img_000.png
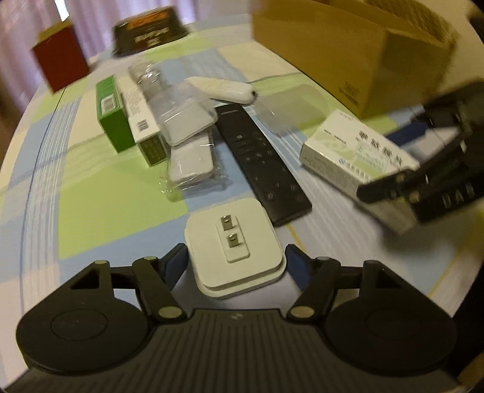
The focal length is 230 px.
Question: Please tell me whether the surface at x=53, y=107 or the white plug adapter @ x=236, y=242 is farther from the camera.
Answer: The surface at x=53, y=107

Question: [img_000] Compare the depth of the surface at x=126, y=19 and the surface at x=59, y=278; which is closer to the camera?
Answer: The surface at x=59, y=278

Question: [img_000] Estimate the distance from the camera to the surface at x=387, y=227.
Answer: 16.9 cm

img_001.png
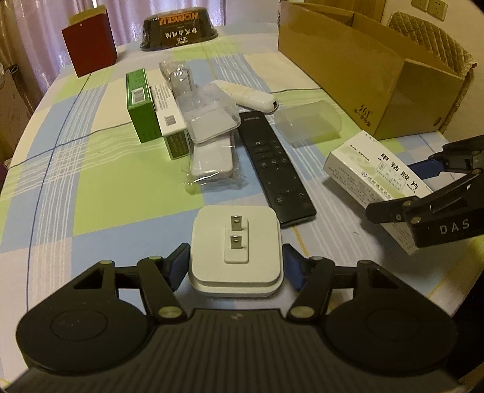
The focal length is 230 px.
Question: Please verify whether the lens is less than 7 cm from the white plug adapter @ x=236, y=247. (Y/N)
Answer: N

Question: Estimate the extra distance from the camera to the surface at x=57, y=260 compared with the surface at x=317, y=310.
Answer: 10.8 cm

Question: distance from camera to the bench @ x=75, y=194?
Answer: 21.6 cm

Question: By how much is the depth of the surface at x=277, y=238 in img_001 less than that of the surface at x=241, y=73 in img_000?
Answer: 18.4 cm

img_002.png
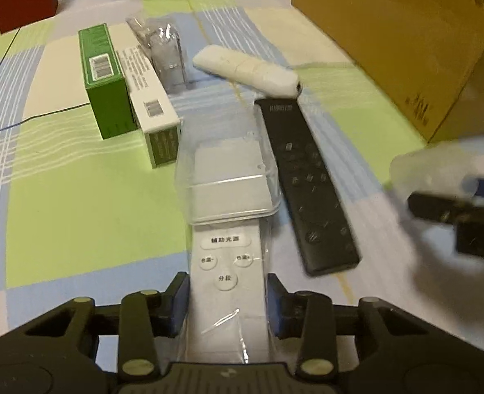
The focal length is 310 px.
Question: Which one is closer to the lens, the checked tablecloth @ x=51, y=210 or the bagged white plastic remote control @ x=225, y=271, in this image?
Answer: The bagged white plastic remote control

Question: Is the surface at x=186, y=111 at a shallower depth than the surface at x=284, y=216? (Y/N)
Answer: N

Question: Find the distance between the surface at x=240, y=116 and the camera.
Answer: 22.0 cm

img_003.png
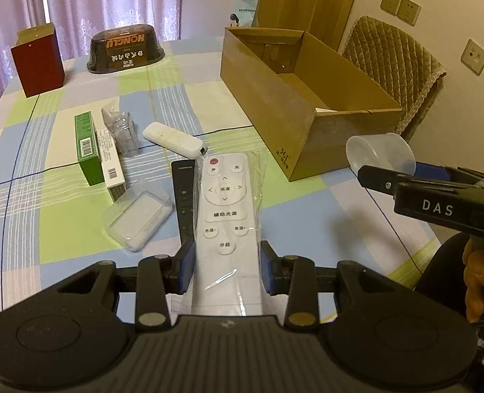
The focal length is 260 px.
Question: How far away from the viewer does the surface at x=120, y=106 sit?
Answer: 44.6 cm

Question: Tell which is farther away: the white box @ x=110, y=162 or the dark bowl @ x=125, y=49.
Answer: The dark bowl

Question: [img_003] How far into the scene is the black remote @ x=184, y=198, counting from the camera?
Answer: 32.9 cm

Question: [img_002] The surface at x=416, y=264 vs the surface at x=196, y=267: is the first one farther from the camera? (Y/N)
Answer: Y

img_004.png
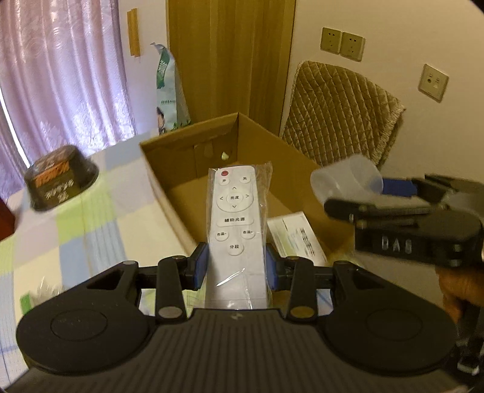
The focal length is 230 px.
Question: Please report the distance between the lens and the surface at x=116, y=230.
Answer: 37.9 cm

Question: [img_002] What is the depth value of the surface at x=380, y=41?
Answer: 28.4 cm

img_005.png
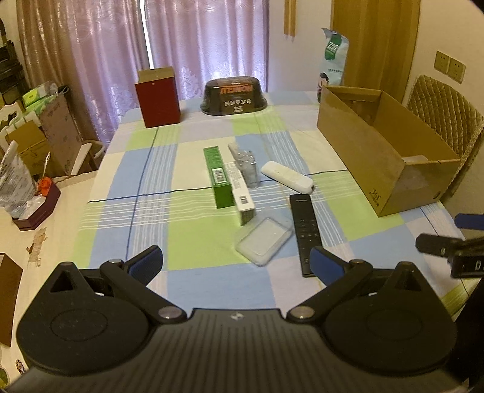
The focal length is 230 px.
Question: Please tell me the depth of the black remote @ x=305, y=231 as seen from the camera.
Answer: 33.9 cm

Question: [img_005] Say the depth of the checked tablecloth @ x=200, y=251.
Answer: 33.7 cm

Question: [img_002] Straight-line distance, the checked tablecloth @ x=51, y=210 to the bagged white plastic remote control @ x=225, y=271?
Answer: 13.7 cm

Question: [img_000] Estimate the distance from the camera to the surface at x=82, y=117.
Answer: 29.4 cm

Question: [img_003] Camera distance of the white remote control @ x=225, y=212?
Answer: 16.6 cm

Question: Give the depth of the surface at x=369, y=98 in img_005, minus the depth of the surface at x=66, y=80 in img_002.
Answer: 25.3 cm

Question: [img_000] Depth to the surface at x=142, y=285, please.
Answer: 7.5 cm

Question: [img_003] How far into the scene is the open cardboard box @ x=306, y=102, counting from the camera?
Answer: 30.0 cm

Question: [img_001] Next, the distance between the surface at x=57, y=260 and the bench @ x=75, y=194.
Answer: 8.3 cm

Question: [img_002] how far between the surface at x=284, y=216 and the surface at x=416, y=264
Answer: 10.6 cm

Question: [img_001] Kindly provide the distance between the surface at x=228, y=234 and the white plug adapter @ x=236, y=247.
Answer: 1.0 cm

